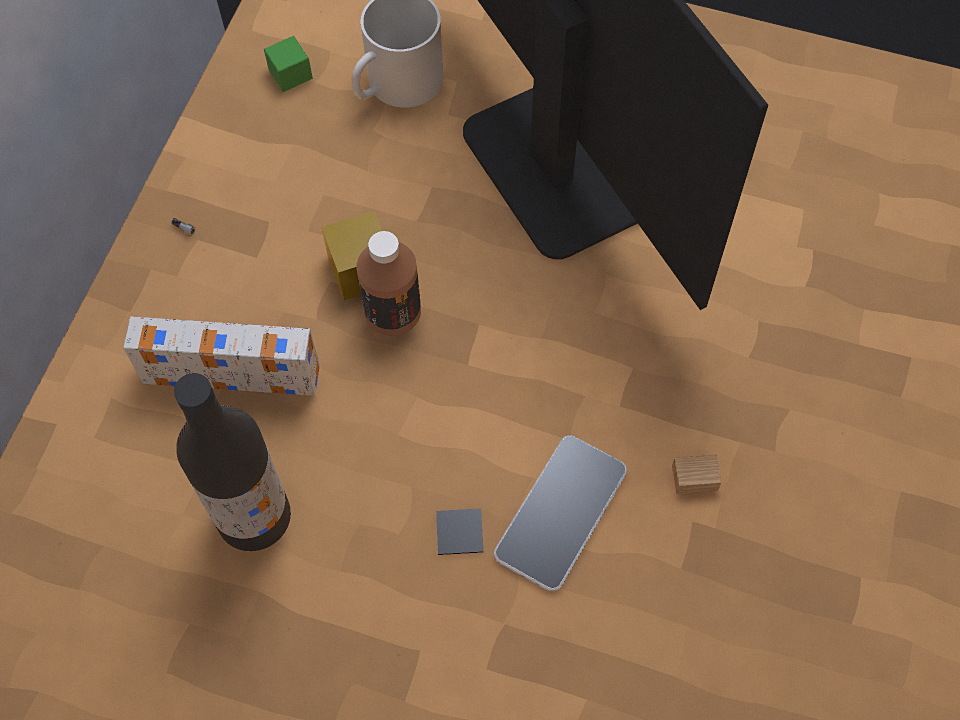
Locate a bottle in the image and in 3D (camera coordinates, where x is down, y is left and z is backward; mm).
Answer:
(230, 468), at (94, 217, -1132)

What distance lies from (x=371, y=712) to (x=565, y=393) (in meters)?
0.385

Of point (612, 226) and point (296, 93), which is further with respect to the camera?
point (296, 93)

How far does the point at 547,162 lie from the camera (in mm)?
1465

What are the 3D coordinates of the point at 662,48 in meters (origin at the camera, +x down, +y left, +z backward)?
(-0.272, -0.160, -1.138)

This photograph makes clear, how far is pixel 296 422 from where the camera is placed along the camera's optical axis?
136.9cm

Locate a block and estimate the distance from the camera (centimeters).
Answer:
(696, 474), 131.5 centimeters

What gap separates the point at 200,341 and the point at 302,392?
0.124 meters

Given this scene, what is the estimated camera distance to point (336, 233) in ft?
4.598

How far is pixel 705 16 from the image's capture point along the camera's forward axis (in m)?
1.608

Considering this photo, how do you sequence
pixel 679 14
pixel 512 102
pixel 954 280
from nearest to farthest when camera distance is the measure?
pixel 679 14 → pixel 954 280 → pixel 512 102

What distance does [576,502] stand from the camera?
1.318 metres

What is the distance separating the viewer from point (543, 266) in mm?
1451

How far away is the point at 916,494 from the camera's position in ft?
4.354

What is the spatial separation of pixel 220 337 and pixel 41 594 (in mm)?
309

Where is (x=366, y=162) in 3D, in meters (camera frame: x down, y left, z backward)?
(-0.230, 0.132, -1.515)

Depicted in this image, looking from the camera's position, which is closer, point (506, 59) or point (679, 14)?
point (679, 14)

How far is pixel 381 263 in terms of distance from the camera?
131.0 centimetres

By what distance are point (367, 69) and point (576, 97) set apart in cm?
30.5
